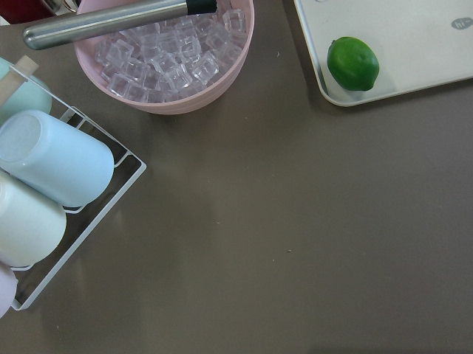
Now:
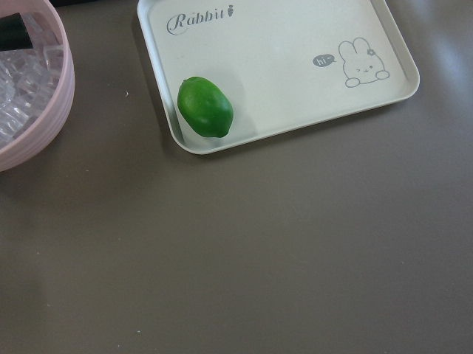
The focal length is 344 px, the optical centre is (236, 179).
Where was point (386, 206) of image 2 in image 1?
out of view
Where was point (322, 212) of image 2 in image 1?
[457, 162]
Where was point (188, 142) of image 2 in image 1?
[332, 96]
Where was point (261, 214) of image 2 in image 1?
[398, 162]
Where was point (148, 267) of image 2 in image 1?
[297, 199]
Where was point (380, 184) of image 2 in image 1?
out of view
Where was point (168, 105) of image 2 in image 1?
[316, 64]
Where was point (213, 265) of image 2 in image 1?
[353, 202]
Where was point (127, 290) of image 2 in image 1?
[280, 216]
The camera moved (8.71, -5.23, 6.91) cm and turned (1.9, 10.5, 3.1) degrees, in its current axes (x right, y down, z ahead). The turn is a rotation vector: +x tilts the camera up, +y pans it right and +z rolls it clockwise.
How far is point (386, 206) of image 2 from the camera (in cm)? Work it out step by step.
Match in image 1: out of view, so can't triangulate
Depth: about 38.1 cm
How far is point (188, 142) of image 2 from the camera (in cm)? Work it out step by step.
Match in image 1: (332, 96)
Lens distortion: small
Without the rotation = (332, 96) rotated by (-1.9, -10.5, -3.1) degrees = (262, 107)
Shift in x = 262 - 188 = 74 px
Pixels from centre = 262 - 236 = 26 px
Depth = (focal length * move right - pixels from centre * move ahead) / shift = (344 * 8.71 - 26 * 6.91) / 74 = (2996.24 - 179.66) / 74 = 2816.58 / 74 = 38.1 cm
